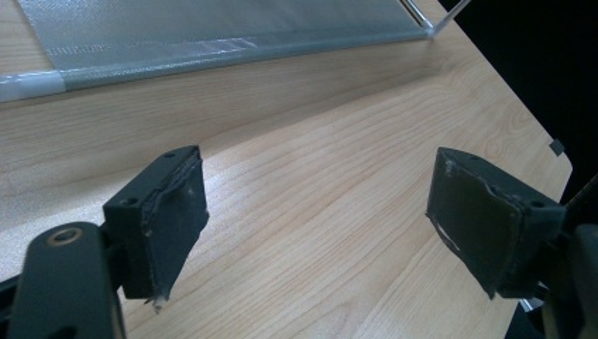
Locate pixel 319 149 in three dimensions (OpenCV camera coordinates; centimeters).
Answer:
(1.5, -1.5, 22.9)

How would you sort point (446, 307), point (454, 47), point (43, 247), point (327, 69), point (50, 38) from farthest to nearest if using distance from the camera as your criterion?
point (454, 47)
point (327, 69)
point (446, 307)
point (50, 38)
point (43, 247)

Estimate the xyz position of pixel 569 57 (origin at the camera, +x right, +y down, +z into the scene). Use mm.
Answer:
(443, -185, 499)

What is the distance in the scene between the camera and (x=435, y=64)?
15.89 inches

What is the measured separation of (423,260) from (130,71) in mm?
234

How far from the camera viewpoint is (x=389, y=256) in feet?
0.701

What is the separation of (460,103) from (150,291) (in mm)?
410

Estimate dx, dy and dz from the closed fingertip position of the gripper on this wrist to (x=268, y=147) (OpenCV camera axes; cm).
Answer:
(-2.5, -1.0, 9.9)

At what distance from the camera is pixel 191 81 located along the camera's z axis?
0.201m

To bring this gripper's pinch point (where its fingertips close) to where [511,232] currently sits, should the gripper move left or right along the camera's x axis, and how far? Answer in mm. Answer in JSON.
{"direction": "right", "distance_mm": 46}

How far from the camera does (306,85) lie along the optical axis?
0.256 m

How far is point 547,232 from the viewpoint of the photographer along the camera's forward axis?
0.232 feet

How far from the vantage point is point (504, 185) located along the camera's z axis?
0.261 feet

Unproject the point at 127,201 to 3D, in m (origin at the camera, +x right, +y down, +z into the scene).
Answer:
(-0.040, 0.007, 0.071)

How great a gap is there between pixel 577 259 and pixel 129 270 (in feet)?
0.323

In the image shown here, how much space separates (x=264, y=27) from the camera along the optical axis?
26.1 centimetres

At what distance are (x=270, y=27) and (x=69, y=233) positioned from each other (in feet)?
0.794

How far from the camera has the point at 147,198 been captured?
0.071 m

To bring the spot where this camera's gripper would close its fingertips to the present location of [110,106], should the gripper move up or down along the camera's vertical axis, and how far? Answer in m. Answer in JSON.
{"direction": "up", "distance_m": 0.030}

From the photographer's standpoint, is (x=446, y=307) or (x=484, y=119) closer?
(x=446, y=307)

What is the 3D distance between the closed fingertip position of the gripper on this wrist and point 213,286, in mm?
89

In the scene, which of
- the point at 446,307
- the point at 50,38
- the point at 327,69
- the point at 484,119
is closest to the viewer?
the point at 50,38

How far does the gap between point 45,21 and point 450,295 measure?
31.3cm

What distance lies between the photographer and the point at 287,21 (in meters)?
0.281

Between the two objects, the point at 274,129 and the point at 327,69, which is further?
the point at 327,69

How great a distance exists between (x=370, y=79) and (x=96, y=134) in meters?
0.243
